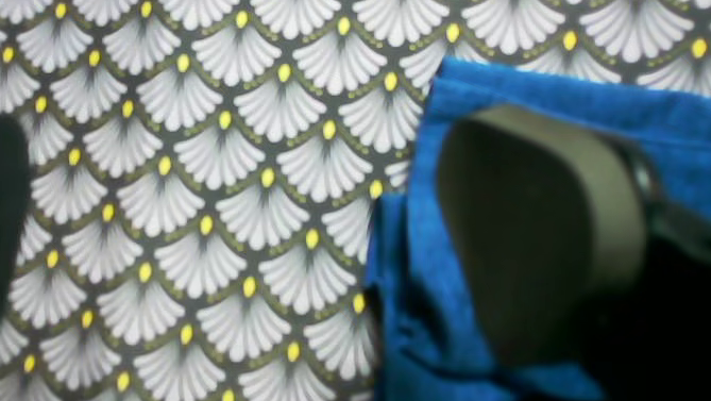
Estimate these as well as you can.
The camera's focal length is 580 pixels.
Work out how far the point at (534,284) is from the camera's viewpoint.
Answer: Approximately 82 millimetres.
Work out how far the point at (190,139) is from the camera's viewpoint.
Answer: Approximately 208 millimetres.
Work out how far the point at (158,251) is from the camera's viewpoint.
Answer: Approximately 204 millimetres.
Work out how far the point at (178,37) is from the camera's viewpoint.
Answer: Approximately 212 millimetres.
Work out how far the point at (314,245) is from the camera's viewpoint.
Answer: Approximately 207 millimetres.
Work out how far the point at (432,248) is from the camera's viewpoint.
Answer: Approximately 186 millimetres.
